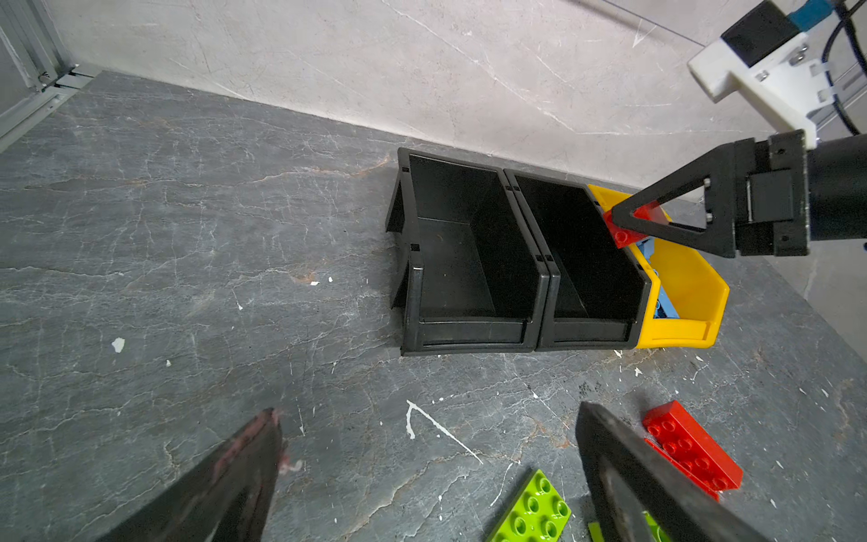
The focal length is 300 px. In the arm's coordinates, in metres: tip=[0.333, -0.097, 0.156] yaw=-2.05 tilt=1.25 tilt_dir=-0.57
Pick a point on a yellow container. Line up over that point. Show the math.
Yellow container: at (696, 288)
Where the gripper would land: (369, 506)
Error right in the image: about 0.347 m
Error up in the image: about 0.191 m
Image right, in the arm's axes = (cos(yaw), sin(yaw)) = (cos(-2.05), sin(-2.05)) = (-0.461, -0.887)
Image up, in the arm's axes = (-sin(yaw), cos(yaw)) = (0.887, -0.461)
Move = error right * image right + error up * image up = 0.347 * (-0.461, -0.887) + 0.191 * (0.887, -0.461) = (0.009, -0.396) m
Target = tip + move = (0.333, -0.097) + (0.009, -0.396) = (0.342, -0.493) m
Distance to move = sqrt(0.009^2 + (-0.396)^2) = 0.396 m
Lined up already (within 0.02 m)? 0.396 >= 0.02, so no
